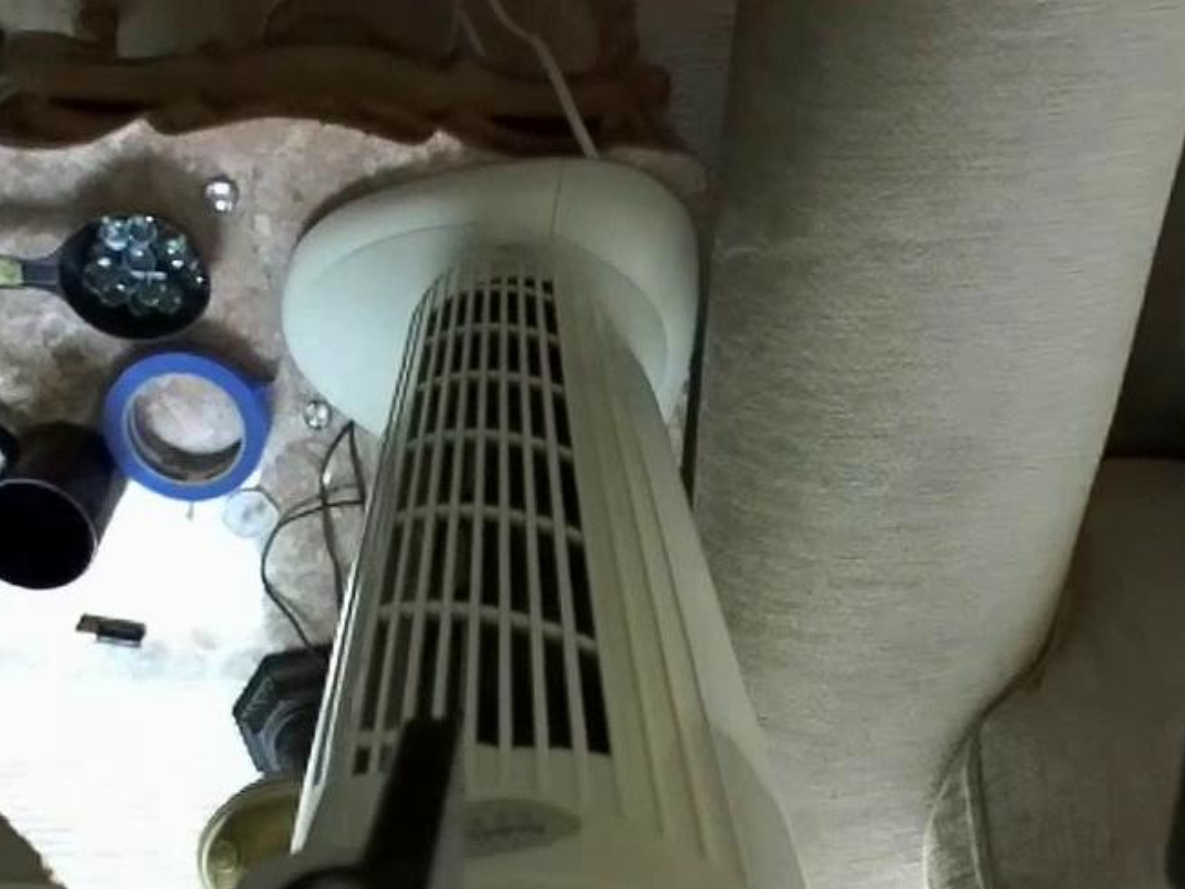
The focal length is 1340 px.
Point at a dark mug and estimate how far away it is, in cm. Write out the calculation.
Pixel: (53, 485)
Endpoints: (17, 586), (33, 426)
Size in the image = √((33 - 17)² + (586 - 426)²) = 161 px
Real size ≈ 10.7 cm
Depth = focal length · real size / size in the image = 1340 · 10.7 / 161 = 89.1 cm
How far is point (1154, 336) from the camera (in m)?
1.026
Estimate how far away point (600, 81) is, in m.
0.956
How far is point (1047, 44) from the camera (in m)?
0.701
